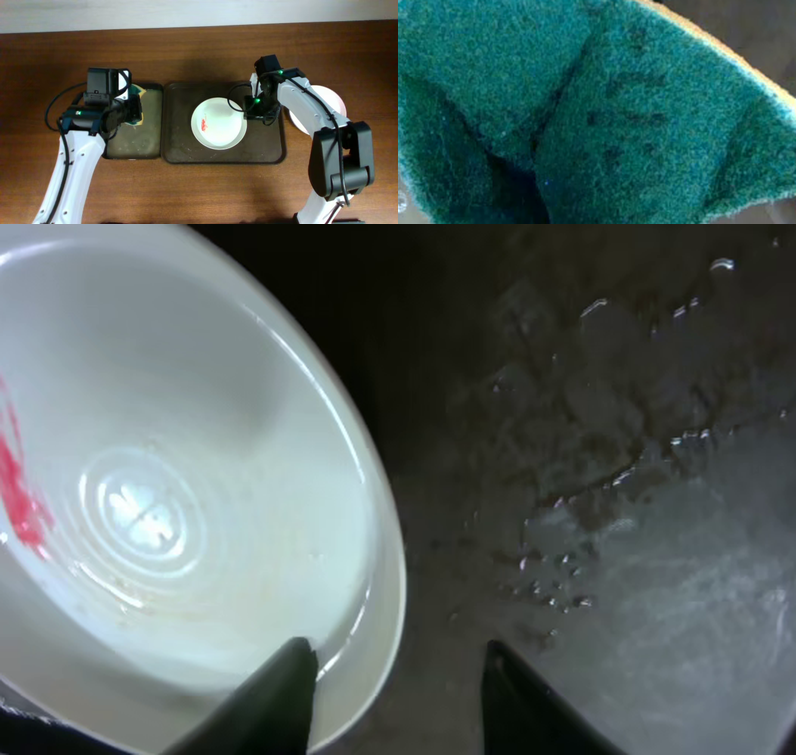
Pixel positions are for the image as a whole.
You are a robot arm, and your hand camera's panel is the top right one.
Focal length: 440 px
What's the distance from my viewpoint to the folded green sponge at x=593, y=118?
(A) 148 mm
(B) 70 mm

B

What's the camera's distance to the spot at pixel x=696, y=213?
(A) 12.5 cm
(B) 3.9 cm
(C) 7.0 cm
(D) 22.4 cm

C

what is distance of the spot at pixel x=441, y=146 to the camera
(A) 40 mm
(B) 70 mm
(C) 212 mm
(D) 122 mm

B

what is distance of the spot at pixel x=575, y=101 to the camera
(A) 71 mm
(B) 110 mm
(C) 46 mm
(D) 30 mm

A

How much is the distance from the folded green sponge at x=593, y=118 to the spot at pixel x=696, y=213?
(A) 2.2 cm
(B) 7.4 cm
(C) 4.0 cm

A

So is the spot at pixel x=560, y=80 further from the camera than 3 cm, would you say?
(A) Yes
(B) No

A

